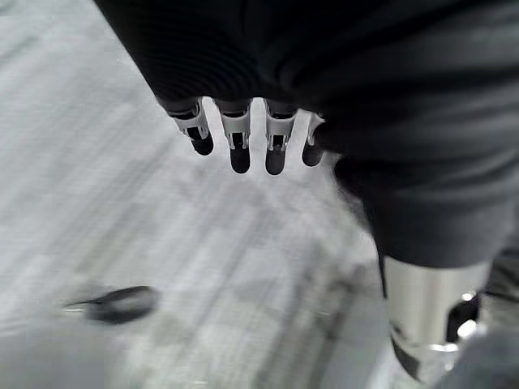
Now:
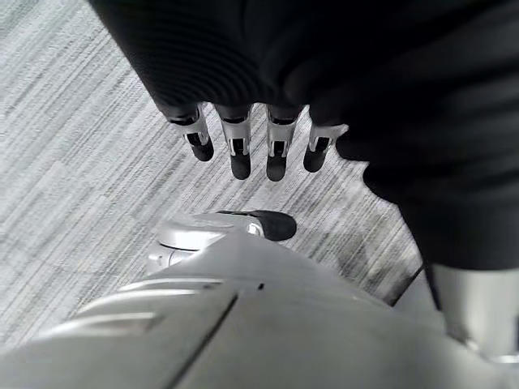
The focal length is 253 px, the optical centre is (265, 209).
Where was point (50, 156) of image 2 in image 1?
out of view
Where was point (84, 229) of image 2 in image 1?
[26, 295]
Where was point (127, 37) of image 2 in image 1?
on the gripper
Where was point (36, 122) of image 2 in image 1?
out of view
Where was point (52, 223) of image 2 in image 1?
out of view
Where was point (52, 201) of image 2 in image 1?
out of view
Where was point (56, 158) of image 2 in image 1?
out of view
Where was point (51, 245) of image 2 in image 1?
out of view
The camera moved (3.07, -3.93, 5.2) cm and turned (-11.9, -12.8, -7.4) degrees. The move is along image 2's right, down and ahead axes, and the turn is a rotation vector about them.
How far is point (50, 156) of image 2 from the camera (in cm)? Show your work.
Same point in image 1: out of view, so can't triangulate
Depth ≈ 49.9 cm
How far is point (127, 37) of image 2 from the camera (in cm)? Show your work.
Same point in image 1: it moves with the camera, so can't triangulate
Depth ≈ 6.8 cm
